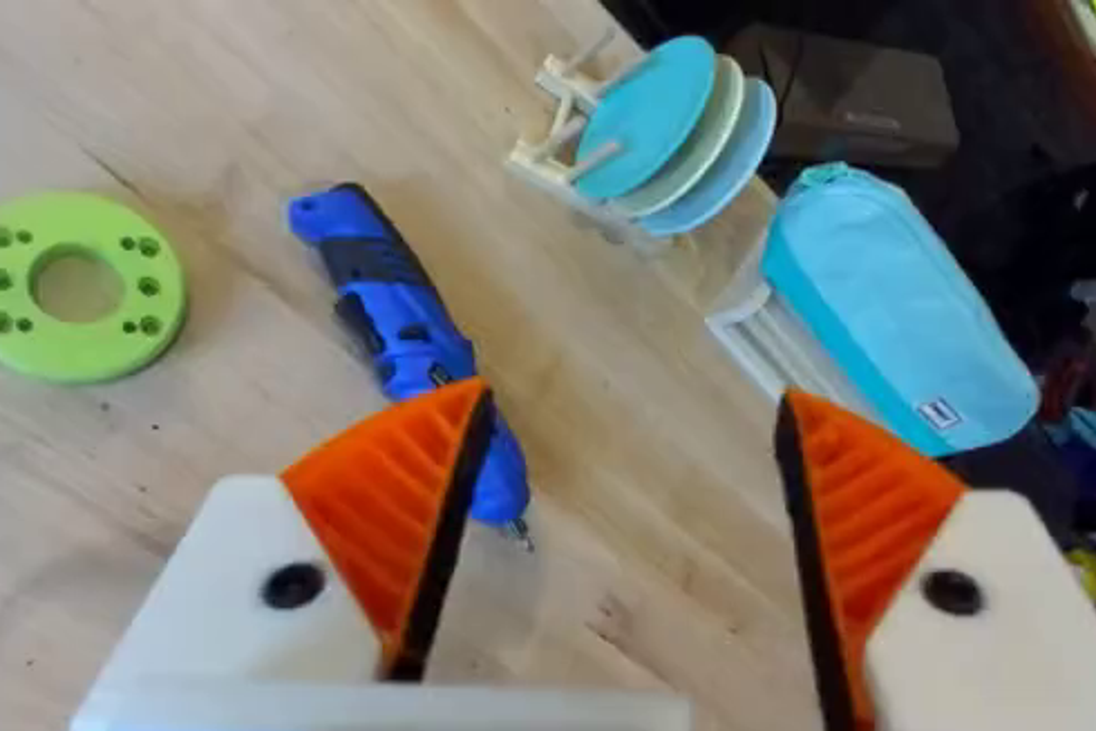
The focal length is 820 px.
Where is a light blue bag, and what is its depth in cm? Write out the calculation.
Pixel: (857, 264)
Edge pixels: (836, 360), (955, 266)
Apparent span = √((955 − 836)² + (360 − 266)²) = 152 px
Physical span ≈ 9.8 cm
Distance from the camera = focal length × physical span / apparent span = 820 × 9.8 / 152 = 52.9 cm
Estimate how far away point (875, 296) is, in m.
0.529
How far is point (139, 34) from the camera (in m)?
0.422
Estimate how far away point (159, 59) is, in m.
0.425
